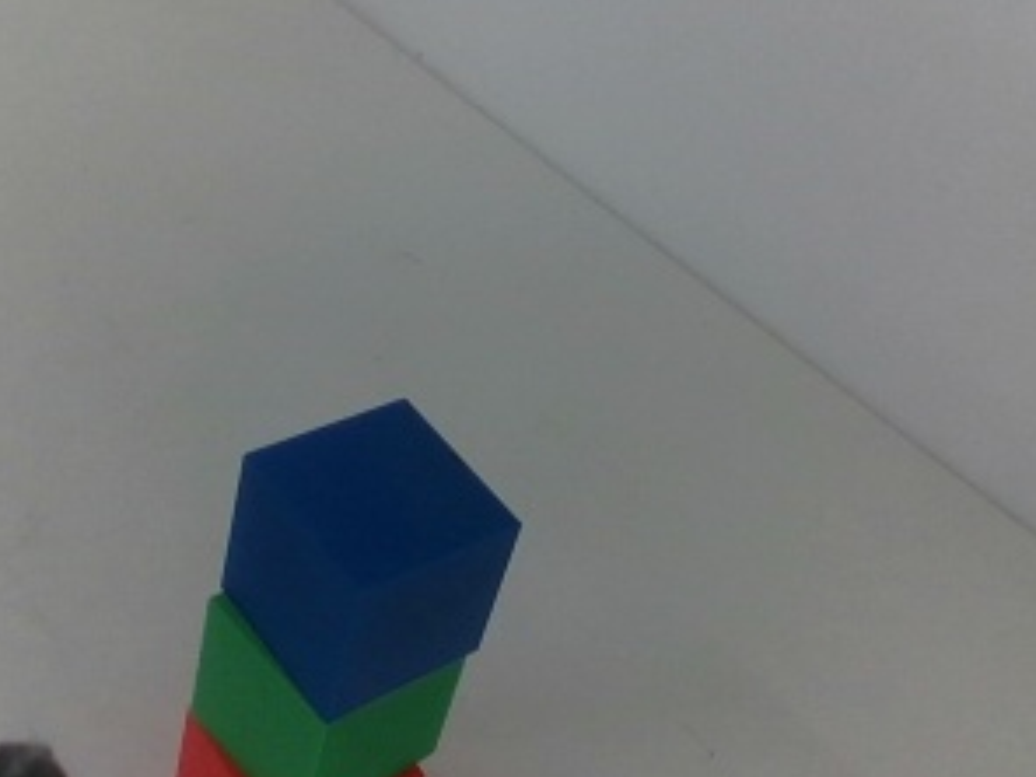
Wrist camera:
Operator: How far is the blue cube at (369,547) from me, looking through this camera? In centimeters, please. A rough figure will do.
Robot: Approximately 37 cm
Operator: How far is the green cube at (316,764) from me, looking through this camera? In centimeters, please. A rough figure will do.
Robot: Approximately 40 cm
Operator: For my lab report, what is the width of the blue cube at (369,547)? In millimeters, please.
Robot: Approximately 68 mm
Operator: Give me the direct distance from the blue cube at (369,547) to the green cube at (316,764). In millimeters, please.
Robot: Approximately 72 mm
